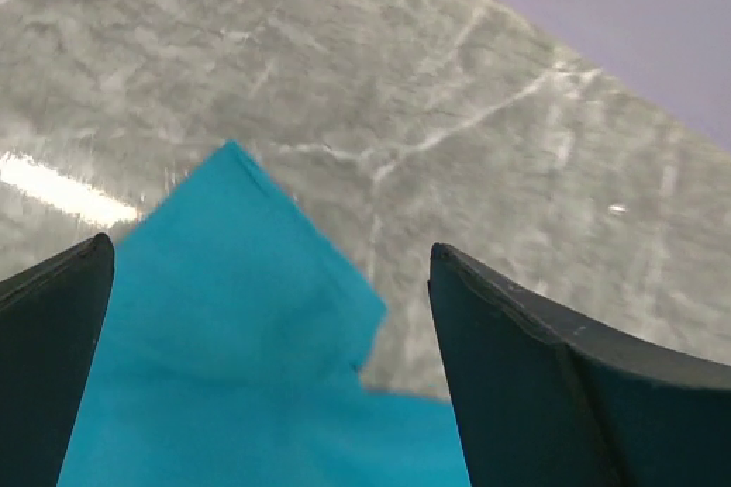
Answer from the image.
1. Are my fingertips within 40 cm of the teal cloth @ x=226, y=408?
yep
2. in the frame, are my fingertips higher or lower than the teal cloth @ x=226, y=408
higher
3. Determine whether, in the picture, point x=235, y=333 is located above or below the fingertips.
below
